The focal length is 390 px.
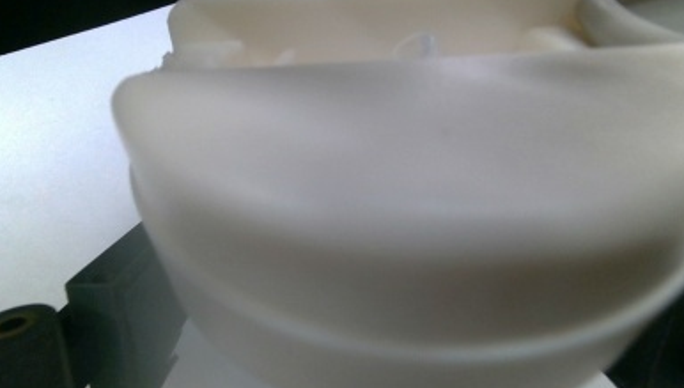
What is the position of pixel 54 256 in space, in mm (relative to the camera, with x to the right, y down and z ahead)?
(-127, 27, 166)

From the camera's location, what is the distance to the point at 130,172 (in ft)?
0.66

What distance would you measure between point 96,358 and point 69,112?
24.8 centimetres

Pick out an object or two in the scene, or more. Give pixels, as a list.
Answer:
- cream shell (420, 211)

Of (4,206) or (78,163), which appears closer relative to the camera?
(4,206)

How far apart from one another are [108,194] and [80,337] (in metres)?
0.15

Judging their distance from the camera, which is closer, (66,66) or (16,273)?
(16,273)

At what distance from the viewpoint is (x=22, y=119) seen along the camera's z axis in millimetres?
245

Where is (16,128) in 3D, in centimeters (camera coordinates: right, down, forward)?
(-20.6, -4.2, 23.8)

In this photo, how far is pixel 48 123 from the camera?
9.54 inches

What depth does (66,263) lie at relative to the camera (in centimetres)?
16.3

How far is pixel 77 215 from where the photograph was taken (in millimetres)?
184

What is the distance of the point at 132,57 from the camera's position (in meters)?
0.31

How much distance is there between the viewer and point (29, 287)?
154 millimetres

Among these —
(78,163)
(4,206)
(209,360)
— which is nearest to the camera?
(209,360)

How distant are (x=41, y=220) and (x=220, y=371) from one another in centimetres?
13.0

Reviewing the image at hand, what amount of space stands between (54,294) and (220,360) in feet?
0.28

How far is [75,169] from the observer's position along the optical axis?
0.21m
